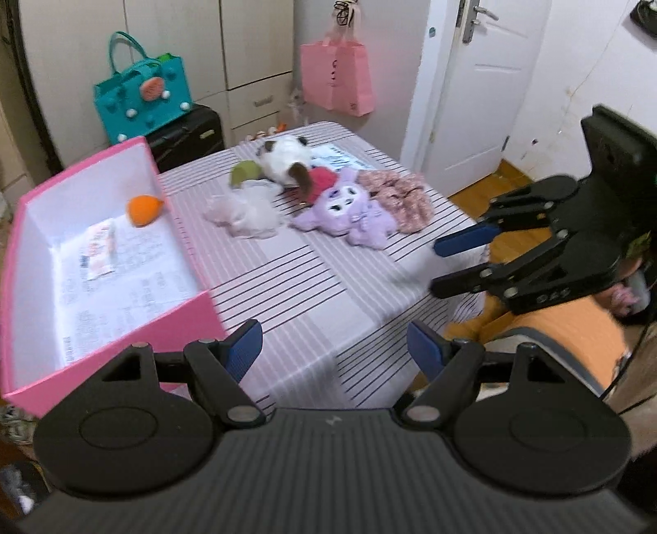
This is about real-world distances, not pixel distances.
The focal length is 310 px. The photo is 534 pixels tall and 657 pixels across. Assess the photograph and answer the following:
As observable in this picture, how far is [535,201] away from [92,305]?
0.456m

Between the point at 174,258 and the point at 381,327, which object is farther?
the point at 174,258

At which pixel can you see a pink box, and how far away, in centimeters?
[193, 312], 18.3 centimeters

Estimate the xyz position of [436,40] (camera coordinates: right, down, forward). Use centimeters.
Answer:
(31.9, -64.4, 72.2)

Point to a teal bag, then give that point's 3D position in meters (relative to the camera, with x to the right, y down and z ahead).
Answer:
(144, 99), at (-0.522, -0.433, 0.660)

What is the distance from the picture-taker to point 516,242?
4.245 ft

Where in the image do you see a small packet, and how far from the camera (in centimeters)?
(99, 251), 29.4 centimeters

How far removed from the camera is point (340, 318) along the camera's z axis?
297 millimetres

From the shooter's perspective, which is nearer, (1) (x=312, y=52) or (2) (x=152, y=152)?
(2) (x=152, y=152)

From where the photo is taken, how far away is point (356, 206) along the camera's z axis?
1.159 feet

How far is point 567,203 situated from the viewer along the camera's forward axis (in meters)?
0.179

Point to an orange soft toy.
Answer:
(144, 210)

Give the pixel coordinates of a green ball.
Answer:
(244, 175)

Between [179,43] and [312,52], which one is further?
[312,52]

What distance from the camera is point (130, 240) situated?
0.336 m

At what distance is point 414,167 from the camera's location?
111.2cm

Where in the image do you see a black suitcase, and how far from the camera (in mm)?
(185, 140), 824 mm

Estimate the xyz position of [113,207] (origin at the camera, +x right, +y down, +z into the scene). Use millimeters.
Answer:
(-301, -65, 344)

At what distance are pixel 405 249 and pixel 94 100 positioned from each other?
93.7 centimetres

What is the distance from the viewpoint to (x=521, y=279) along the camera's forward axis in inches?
6.54

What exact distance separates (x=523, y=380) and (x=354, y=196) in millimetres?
315

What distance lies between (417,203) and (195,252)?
0.277 m

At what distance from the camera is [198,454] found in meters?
0.042
